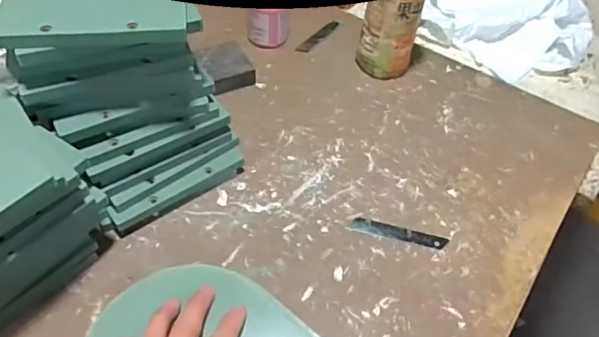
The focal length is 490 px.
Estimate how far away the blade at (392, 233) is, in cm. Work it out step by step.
Edges: (350, 222), (446, 244)
Actual size ≈ 10.2 cm
Size in the image = √((446 − 350)² + (244 − 222)²) = 98 px
Depth = focal length × actual size / size in the image = 490 × 10.2 / 98 = 51.0 cm
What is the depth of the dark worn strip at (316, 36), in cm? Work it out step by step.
Edges: (299, 51), (338, 21)
Actual size ≈ 7.3 cm
Size in the image = √((338 − 299)² + (51 − 21)²) = 49 px
Depth = focal length × actual size / size in the image = 490 × 7.3 / 49 = 73.0 cm
